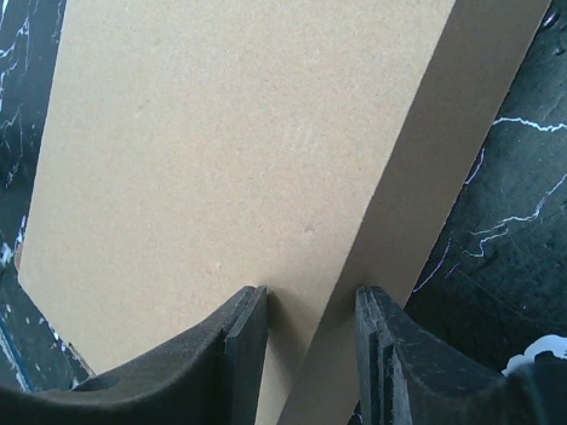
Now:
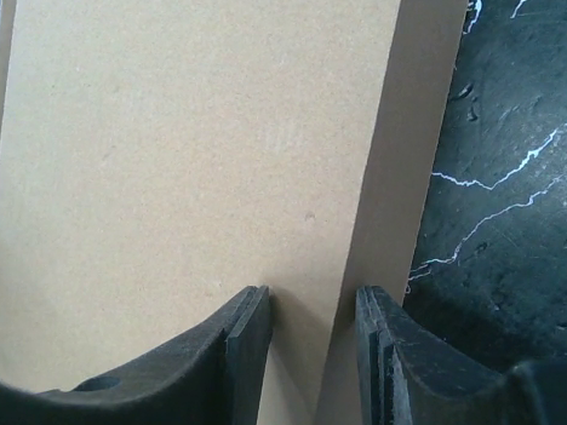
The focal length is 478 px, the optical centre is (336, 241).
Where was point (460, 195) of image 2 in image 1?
[544, 142]
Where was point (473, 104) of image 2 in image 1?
[559, 35]
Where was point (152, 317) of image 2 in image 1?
[204, 280]
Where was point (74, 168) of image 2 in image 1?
[126, 128]
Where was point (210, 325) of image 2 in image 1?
on the gripper
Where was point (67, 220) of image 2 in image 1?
[120, 183]
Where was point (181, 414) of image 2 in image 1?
on the gripper
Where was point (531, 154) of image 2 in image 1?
out of view
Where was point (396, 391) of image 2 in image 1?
on the gripper
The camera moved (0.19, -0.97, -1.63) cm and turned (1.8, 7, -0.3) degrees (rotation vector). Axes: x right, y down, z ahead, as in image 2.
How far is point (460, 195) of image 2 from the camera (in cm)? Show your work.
In image 1: (544, 142)
Lens distortion: small
Without the rotation = (544, 142) rotated by (-1.8, -7, 0.3) degrees = (477, 162)
Disparity in y = 162 − 195 = -33 px
Pixels from centre = 162 − 241 = -79 px
Depth = (focal length × move down − pixels from centre × move ahead) / disparity = (478 × (-0.97) − (-79) × (-1.63)) / (-33) = (-463.66 − 128.77) / (-33) = -592.43 / (-33) = 18.0 cm
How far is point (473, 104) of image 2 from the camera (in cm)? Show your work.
In image 1: (559, 35)
Lens distortion: small
Without the rotation = (559, 35) rotated by (-1.8, -7, 0.3) degrees = (490, 63)
Disparity in y = 63 − 104 = -41 px
Pixels from centre = 63 − 241 = -178 px
Depth = (focal length × move down − pixels from centre × move ahead) / disparity = (478 × (-0.97) − (-178) × (-1.63)) / (-41) = (-463.66 − 290.14) / (-41) = -753.8 / (-41) = 18.4 cm
